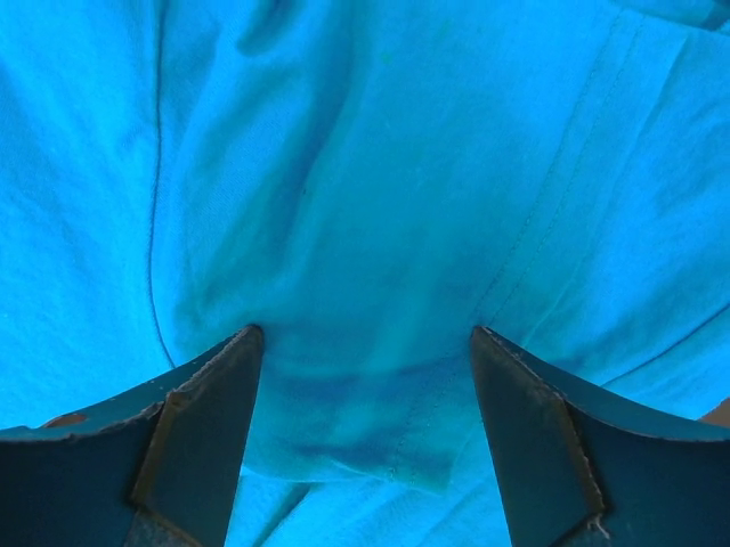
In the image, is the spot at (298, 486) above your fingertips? no
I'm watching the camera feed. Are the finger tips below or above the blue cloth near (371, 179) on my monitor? below
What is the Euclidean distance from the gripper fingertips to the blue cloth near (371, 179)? 5.1cm
